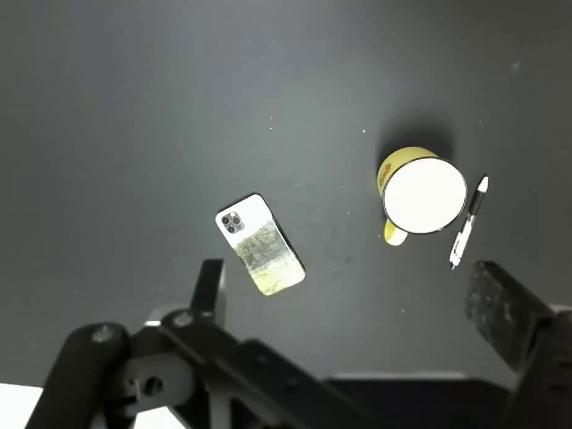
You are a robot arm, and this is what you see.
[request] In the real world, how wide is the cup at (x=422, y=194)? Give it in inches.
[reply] 3.9 inches, roughly.
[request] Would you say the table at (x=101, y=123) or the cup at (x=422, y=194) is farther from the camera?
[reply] The farther one is the table.
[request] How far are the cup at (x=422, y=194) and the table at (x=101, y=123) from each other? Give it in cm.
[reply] approx 42.7 centimetres
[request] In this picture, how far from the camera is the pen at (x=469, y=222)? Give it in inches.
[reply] Around 24.5 inches.
